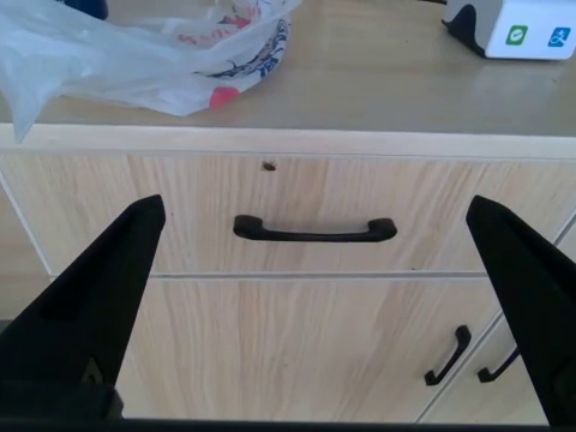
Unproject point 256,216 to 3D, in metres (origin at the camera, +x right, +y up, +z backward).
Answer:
(-0.025, -0.001, -0.315)

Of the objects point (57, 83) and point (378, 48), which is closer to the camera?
point (57, 83)

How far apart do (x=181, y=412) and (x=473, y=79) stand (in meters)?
0.551

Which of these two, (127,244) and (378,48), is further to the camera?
(378,48)

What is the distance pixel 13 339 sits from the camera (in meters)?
0.072

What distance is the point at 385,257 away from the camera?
357 millimetres

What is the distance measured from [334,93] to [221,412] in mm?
475

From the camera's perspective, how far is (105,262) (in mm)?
92

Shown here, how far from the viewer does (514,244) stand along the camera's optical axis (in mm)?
103

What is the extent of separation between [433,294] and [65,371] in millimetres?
384

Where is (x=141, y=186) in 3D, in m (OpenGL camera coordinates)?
(-0.107, 0.021, -0.291)

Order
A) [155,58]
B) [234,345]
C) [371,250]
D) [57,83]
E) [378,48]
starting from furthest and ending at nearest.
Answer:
[234,345] > [378,48] > [371,250] > [155,58] > [57,83]

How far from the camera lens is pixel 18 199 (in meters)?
0.295

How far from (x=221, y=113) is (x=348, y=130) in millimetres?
88

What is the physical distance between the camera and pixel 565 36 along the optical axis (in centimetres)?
38.3

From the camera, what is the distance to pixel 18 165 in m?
0.273

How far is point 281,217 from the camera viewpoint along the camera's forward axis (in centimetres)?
31.7

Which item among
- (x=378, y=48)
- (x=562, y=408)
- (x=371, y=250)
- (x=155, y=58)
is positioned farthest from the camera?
(x=378, y=48)

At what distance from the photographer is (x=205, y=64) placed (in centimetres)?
25.5

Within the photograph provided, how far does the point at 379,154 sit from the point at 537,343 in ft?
0.668

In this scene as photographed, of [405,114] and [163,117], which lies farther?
[405,114]

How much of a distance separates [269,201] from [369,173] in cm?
7.8

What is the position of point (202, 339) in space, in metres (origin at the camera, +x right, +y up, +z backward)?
(-0.093, -0.135, -0.431)
